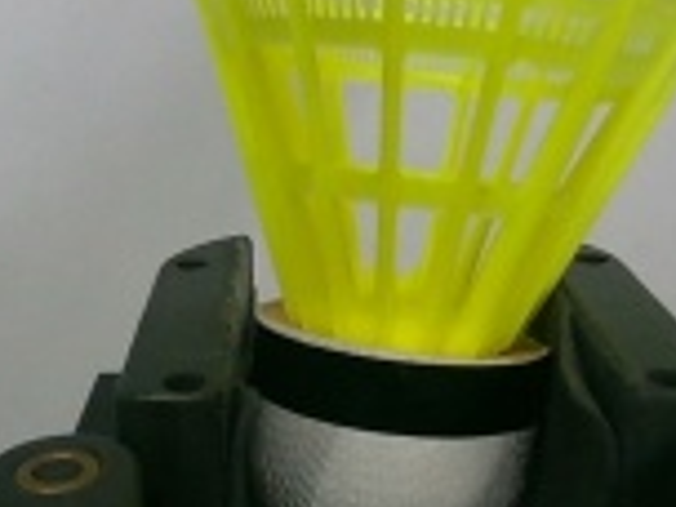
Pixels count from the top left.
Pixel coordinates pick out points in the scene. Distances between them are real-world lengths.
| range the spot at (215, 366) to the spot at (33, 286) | 124 millimeters. |
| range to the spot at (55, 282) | 196 millimeters. |
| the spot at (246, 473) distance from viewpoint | 89 millimeters. |
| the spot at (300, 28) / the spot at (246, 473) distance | 40 millimeters. |
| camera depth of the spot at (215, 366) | 83 millimeters. |
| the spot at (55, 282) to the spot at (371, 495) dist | 125 millimeters. |
